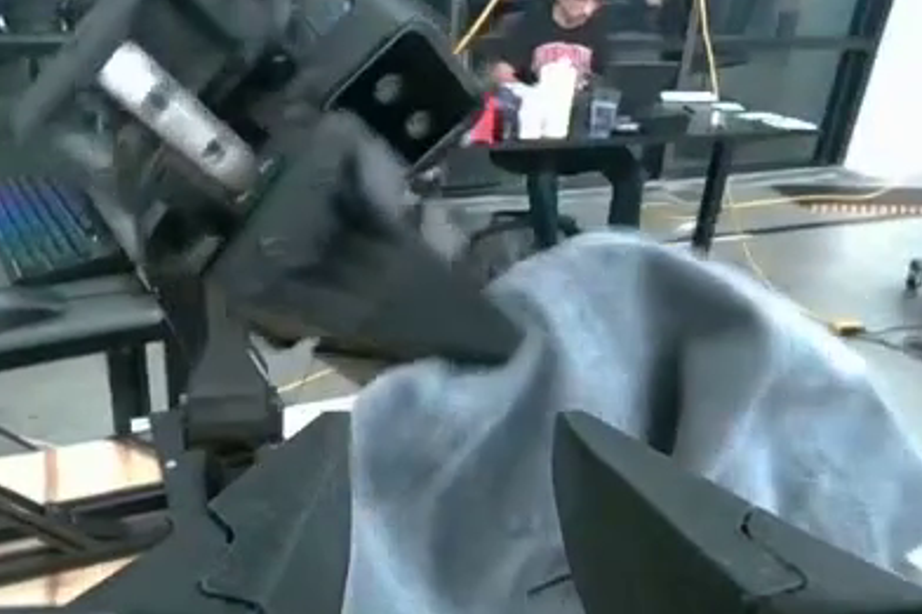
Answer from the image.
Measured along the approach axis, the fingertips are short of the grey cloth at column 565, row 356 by 0.07 m.
